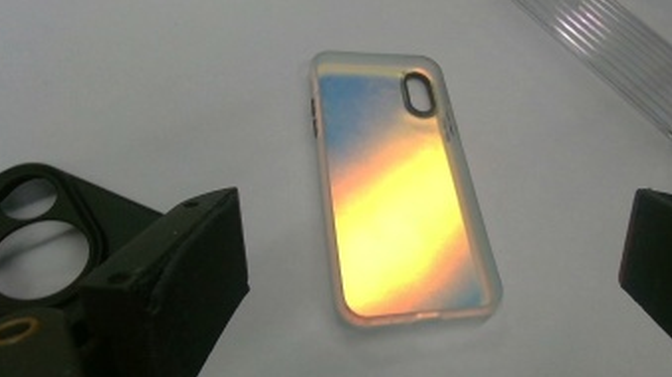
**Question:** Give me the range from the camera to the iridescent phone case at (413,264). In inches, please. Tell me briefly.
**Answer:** 7.6 inches or so.

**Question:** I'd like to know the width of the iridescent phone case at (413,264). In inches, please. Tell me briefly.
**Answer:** Around 3.0 inches, I'd say.

